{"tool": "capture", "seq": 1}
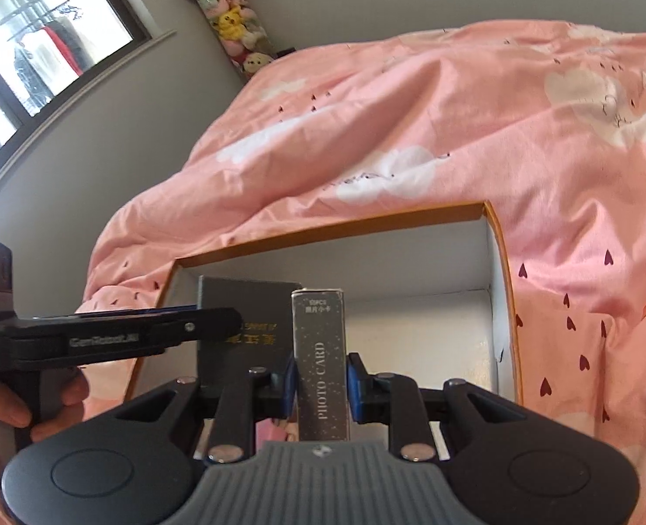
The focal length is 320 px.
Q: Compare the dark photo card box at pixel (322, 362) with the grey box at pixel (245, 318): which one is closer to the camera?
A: dark photo card box
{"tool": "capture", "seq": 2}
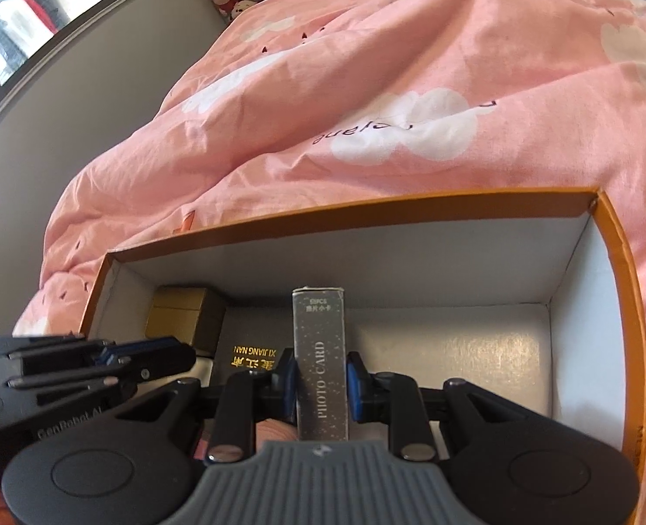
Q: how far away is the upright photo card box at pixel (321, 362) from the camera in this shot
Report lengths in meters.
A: 0.130
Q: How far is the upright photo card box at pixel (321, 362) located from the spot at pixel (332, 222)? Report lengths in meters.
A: 0.059
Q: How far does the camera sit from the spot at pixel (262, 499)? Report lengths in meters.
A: 0.041
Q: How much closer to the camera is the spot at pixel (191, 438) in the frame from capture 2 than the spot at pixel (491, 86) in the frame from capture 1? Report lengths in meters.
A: 0.255
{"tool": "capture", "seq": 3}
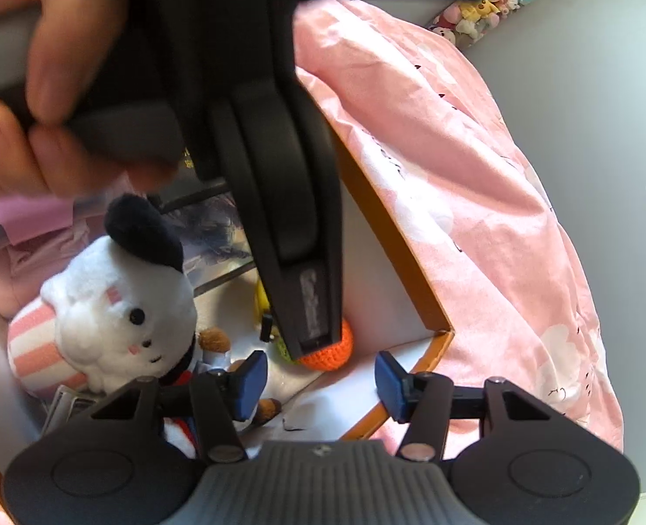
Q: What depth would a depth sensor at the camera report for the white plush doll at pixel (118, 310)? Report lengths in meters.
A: 0.119
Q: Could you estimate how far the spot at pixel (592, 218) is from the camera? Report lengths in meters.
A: 1.243
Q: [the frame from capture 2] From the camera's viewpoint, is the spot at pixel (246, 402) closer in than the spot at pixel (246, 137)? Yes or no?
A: yes
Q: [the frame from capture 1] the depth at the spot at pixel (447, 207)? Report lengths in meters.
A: 0.209
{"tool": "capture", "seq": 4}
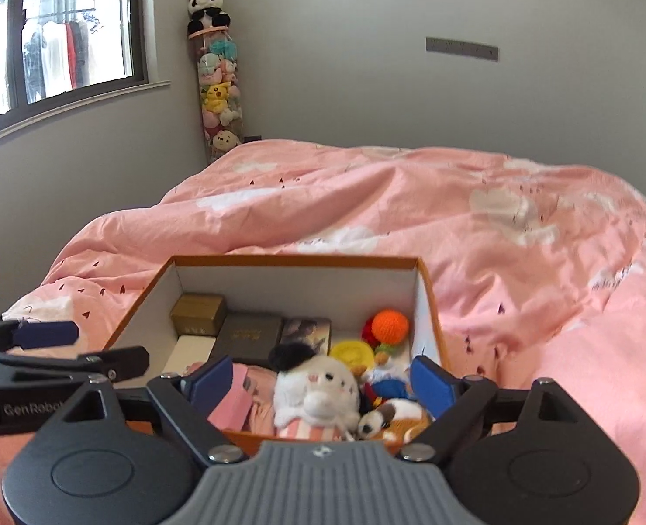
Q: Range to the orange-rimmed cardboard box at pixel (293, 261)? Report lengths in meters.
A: 0.359
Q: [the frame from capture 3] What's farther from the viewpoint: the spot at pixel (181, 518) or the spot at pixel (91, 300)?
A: spot at pixel (91, 300)
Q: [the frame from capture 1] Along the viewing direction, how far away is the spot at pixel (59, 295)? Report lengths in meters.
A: 1.004
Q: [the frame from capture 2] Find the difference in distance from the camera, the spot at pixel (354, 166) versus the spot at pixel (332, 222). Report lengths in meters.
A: 0.110
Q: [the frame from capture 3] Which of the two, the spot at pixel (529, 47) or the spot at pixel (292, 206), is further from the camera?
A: spot at pixel (529, 47)
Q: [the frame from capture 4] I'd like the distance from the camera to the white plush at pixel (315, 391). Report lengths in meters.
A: 0.251
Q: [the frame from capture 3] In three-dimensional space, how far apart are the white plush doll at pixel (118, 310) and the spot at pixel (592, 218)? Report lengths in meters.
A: 1.864
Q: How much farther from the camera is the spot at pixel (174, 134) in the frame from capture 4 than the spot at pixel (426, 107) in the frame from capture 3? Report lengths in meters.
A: 1.390
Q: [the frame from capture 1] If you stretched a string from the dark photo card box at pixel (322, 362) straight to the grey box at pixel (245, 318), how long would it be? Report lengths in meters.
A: 0.078
